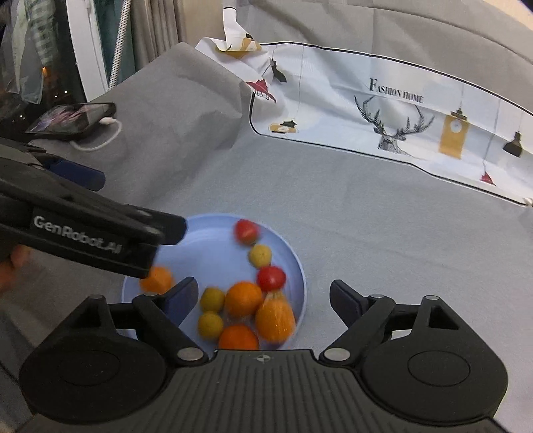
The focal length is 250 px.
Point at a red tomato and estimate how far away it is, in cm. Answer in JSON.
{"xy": [246, 230], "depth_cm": 28.7}
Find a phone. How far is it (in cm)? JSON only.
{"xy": [73, 120], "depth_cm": 22.5}
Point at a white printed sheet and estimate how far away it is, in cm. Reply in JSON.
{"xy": [400, 110], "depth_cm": 44.2}
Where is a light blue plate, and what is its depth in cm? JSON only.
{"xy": [207, 246], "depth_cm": 29.2}
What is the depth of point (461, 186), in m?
0.367
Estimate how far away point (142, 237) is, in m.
0.094
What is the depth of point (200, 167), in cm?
38.1
